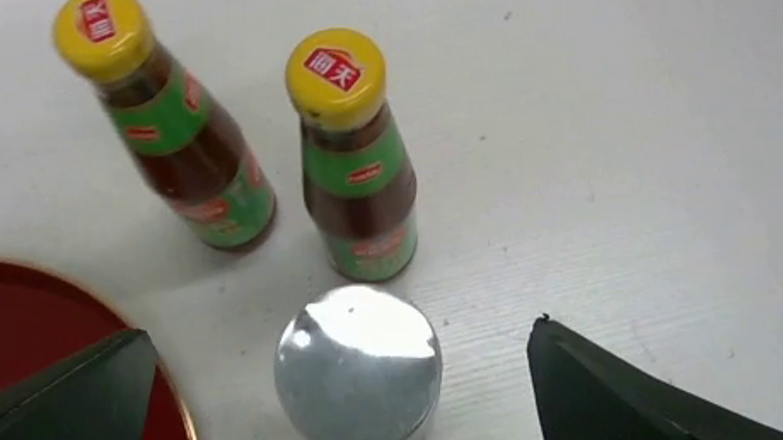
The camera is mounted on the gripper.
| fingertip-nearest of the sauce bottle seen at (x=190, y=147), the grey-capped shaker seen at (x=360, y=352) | the grey-capped shaker |
